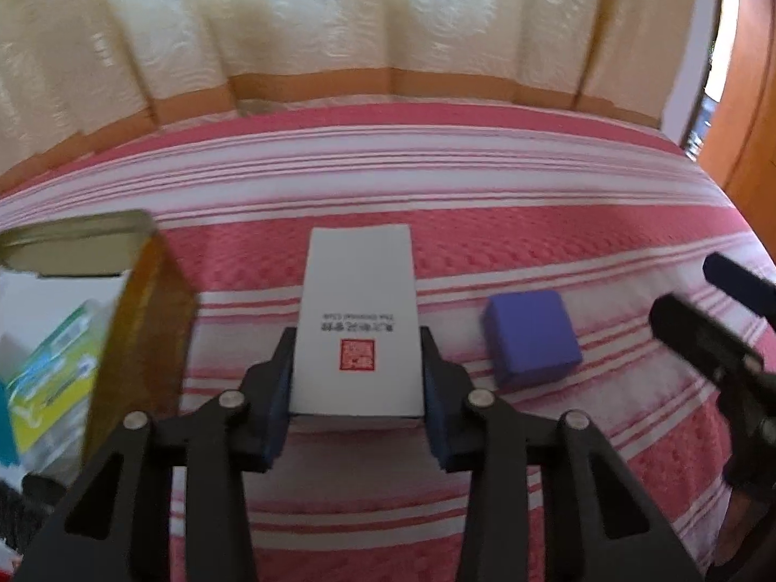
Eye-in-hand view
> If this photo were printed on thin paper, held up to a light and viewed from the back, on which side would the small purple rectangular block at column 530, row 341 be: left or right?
left
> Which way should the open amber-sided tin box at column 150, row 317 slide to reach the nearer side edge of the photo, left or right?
left
